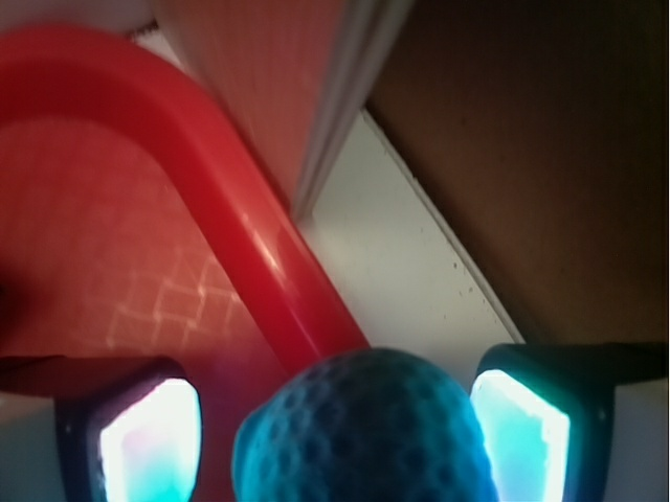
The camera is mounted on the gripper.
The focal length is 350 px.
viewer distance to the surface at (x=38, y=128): 2.9 inches.
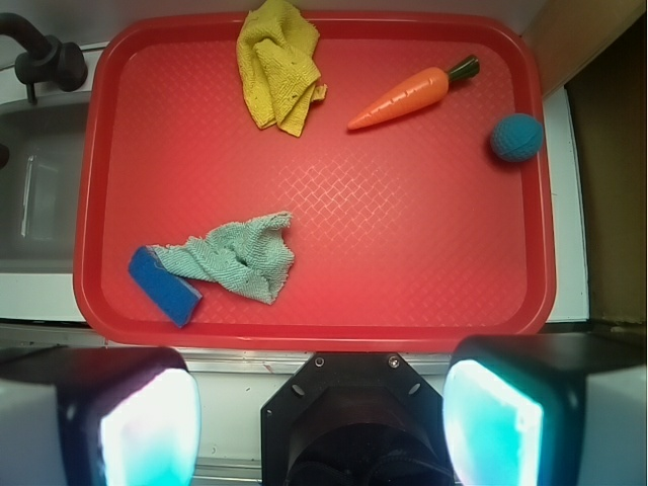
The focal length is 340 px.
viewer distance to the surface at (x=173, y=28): 11.7 inches.
